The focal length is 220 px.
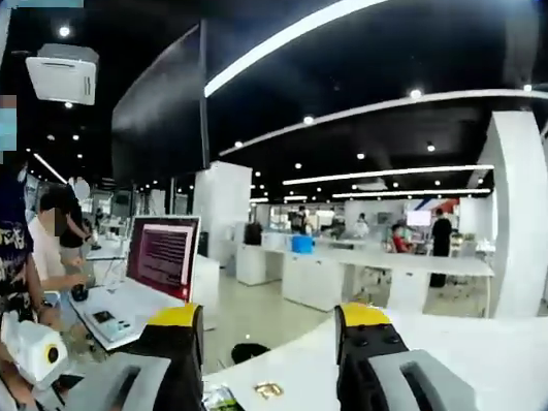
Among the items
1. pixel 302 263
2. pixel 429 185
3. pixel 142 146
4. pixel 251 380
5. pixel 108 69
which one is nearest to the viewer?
pixel 251 380

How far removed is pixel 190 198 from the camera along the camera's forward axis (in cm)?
523.5

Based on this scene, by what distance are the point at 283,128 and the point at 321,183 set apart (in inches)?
97.95

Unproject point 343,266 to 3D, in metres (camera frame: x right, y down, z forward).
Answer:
(0.940, 0.826, 2.780)

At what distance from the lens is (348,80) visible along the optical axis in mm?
2157

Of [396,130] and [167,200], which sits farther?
[396,130]

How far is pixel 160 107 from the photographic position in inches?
16.92

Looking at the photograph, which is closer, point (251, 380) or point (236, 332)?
point (251, 380)

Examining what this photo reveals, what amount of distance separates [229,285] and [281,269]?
1.07 m

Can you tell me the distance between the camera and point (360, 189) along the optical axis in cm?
551.4

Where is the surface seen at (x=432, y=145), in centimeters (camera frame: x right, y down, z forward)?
(282.5, -109.4, 302.8)

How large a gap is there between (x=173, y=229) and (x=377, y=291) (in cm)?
363.4

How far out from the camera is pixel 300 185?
5496 millimetres

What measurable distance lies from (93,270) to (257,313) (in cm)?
199.3

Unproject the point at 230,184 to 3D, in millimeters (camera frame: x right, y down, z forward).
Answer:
(-975, -481, 4858)

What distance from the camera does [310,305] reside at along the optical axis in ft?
9.23

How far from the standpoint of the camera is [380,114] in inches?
106.19

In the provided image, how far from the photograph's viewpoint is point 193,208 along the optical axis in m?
4.99

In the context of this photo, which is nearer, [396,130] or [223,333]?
[223,333]

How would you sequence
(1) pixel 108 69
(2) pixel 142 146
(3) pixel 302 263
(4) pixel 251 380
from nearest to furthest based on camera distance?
(4) pixel 251 380 < (2) pixel 142 146 < (1) pixel 108 69 < (3) pixel 302 263

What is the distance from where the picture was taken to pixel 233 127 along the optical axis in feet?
11.92

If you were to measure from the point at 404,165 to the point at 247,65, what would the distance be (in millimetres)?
4179

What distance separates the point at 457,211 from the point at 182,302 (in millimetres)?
6064
